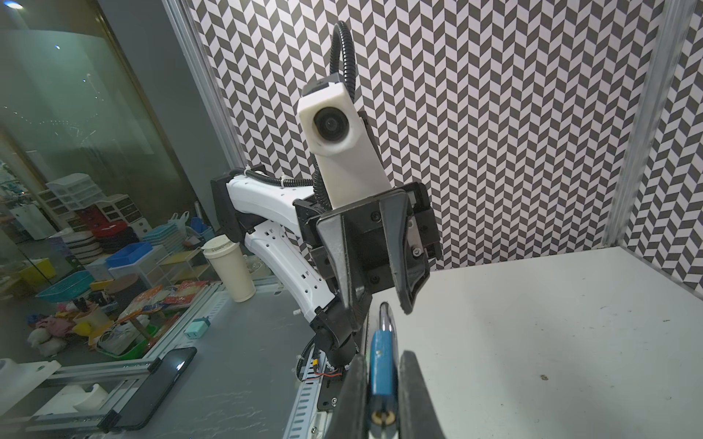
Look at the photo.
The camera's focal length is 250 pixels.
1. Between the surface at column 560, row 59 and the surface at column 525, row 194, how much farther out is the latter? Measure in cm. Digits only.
14.3
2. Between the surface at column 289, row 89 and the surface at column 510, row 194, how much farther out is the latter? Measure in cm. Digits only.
10.1
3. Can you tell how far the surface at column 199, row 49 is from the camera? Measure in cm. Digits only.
55.5
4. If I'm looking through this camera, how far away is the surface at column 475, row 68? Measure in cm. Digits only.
56.4
